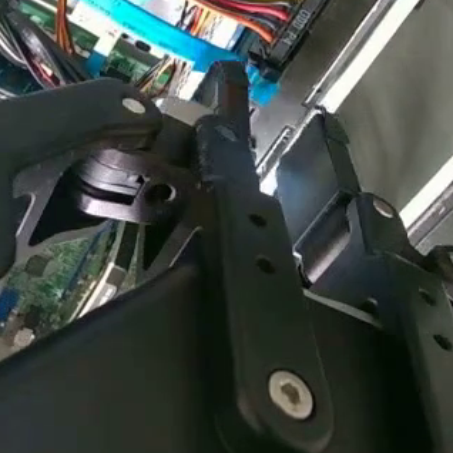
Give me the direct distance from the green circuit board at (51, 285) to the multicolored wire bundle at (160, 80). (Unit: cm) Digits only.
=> 22.8
